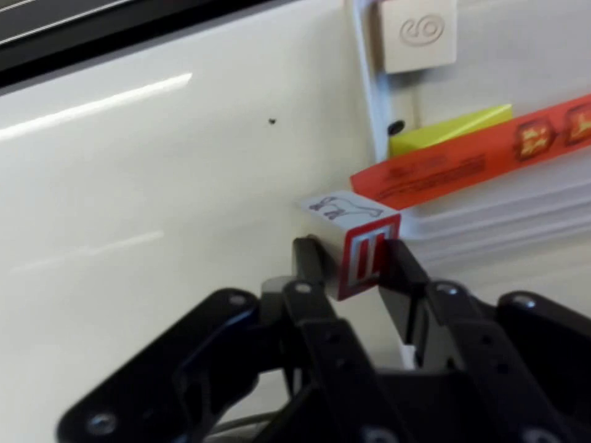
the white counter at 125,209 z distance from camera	0.285 meters.
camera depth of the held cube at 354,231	0.155 meters.
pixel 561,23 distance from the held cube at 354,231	0.170 meters.
